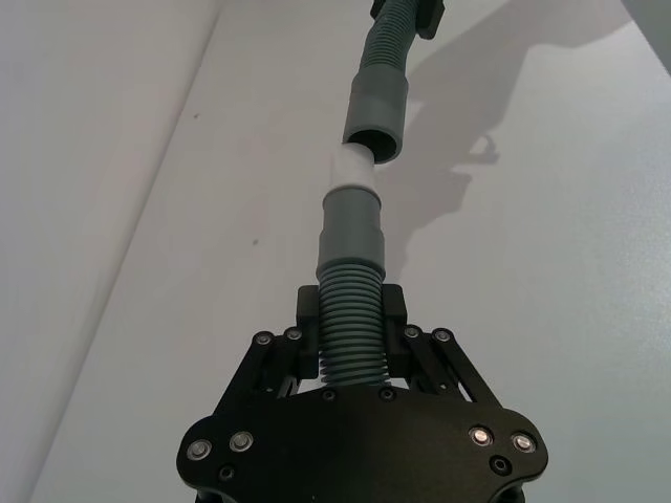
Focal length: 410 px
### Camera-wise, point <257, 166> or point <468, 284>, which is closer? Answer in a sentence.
Point <468, 284> is closer to the camera.

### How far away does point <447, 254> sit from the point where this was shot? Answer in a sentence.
The camera is 268 millimeters from point <447, 254>.

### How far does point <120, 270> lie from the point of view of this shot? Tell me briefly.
Estimated at 378 millimeters.

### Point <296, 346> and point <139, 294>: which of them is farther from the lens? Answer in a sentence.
That would be point <139, 294>.

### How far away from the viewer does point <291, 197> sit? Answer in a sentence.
It's roughly 362 millimeters from the lens.

